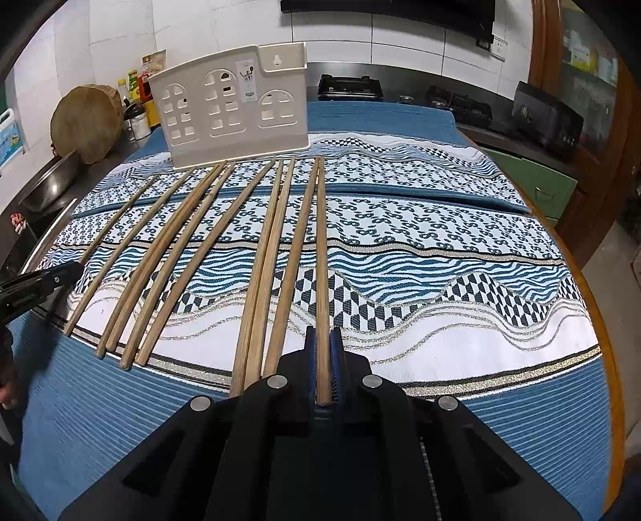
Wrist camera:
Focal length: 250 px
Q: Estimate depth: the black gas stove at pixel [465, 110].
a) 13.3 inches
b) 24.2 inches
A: b) 24.2 inches
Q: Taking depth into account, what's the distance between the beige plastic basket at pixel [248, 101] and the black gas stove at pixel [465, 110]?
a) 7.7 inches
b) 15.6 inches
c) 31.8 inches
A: c) 31.8 inches
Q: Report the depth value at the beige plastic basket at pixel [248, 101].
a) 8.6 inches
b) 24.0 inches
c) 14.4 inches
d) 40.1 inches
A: a) 8.6 inches
